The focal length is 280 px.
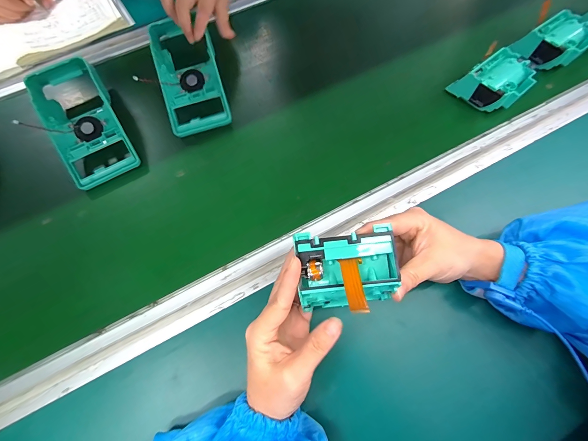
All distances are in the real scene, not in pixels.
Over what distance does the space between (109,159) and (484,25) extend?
829mm

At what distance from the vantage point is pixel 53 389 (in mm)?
273

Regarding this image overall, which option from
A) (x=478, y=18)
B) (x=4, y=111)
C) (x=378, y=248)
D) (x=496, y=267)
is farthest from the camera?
(x=478, y=18)

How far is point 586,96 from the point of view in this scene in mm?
397

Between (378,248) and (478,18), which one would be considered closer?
(378,248)

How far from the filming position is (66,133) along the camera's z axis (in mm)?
370

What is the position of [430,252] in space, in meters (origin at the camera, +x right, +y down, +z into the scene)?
(0.112, 0.026, 0.234)

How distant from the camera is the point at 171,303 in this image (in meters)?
0.302

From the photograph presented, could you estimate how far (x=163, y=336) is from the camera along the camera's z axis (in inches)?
11.24

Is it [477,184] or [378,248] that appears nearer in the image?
[378,248]

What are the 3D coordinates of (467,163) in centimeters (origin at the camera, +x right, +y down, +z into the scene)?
(21.7, -7.1, 35.6)

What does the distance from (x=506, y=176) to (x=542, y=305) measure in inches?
29.11

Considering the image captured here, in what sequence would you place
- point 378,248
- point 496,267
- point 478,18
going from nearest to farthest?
point 378,248 < point 496,267 < point 478,18

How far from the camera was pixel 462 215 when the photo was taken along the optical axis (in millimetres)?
943

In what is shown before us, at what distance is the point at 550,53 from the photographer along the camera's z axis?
0.393 meters

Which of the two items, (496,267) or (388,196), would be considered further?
(388,196)

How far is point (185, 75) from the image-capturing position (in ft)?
1.316

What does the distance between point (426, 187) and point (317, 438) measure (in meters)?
0.283

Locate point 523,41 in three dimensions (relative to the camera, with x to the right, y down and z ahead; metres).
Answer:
(0.326, -0.253, 0.403)

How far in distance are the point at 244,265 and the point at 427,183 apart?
24.0 cm

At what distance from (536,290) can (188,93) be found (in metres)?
0.453

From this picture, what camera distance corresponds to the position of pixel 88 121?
0.379m

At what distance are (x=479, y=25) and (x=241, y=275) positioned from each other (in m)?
0.792
